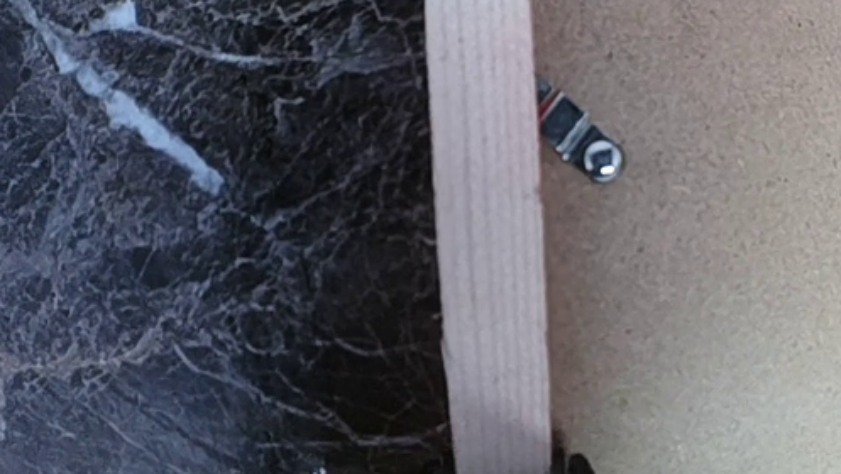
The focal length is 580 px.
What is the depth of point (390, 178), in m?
0.102
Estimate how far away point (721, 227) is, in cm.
9.8
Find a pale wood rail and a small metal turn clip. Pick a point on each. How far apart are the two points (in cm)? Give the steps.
Pale wood rail: at (483, 188), depth ≈ 8.6 cm
Small metal turn clip: at (579, 141), depth ≈ 9.5 cm
Offset across the image ≈ 1.8 cm
Depth offset = 9.5 - 8.6 = 0.9 cm
Straight-line distance = √(offset across the image² + depth offset²) = √(1.8² + 0.9²) = 2.0 cm
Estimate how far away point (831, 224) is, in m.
0.099
